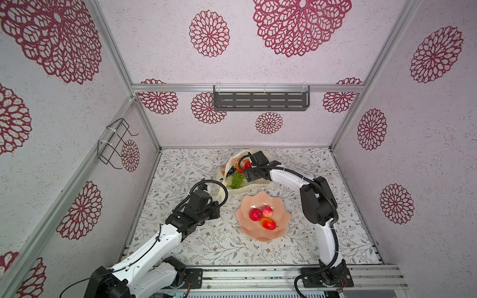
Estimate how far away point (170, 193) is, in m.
1.020
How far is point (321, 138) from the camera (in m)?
1.240
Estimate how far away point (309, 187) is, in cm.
57.2
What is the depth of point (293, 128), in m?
1.186
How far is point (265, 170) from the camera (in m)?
0.753
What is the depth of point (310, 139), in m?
1.254
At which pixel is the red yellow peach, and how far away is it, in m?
(267, 211), 0.885 m
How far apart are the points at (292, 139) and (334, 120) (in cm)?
27.1
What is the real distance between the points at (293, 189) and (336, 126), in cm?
73.4
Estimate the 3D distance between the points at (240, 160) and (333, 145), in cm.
73.9
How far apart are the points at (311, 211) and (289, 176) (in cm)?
14.6
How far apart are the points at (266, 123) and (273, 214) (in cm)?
55.4
